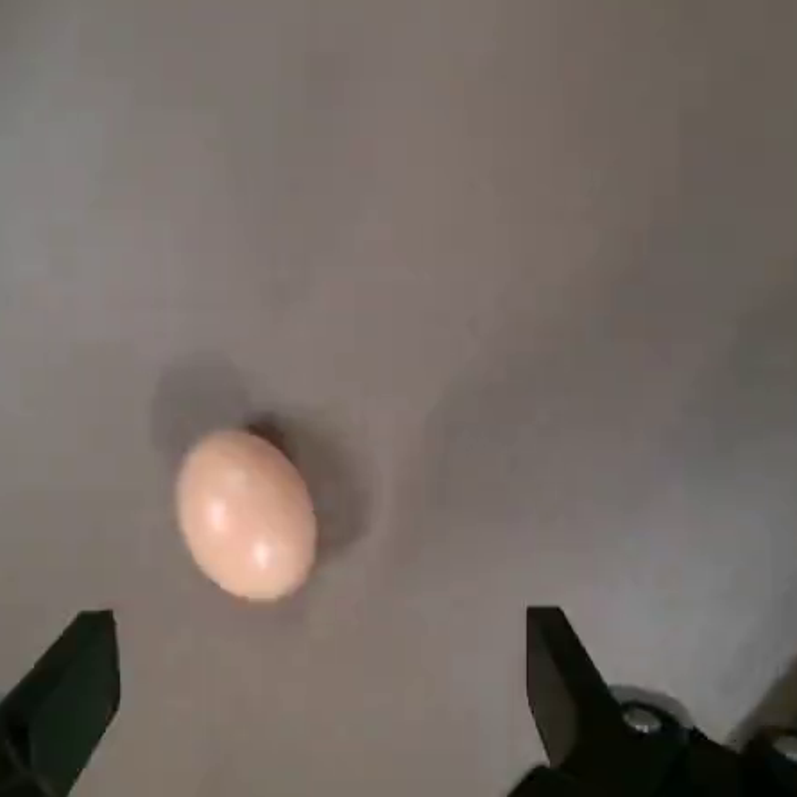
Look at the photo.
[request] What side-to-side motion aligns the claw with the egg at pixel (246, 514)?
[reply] 2.9 centimeters to the left.
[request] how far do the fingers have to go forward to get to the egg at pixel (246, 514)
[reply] ~6.4 centimeters.
